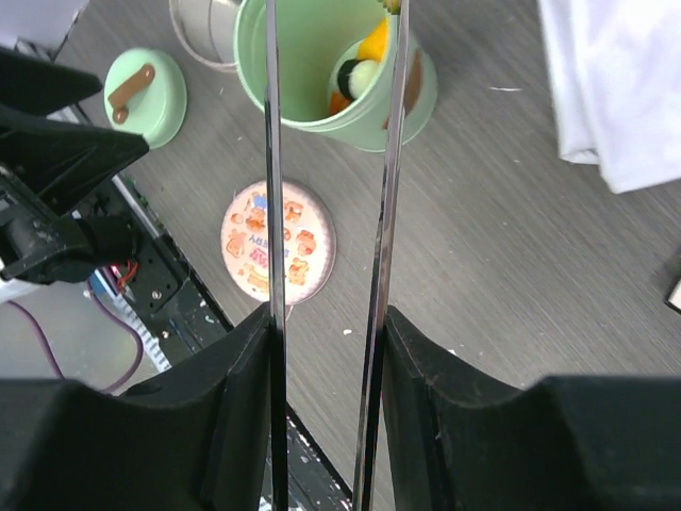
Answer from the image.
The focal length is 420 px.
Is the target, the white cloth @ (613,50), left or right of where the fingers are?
It's right for the white cloth @ (613,50).
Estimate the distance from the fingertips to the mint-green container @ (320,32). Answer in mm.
Distance is 264 millimeters.
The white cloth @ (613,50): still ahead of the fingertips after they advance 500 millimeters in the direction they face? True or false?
false
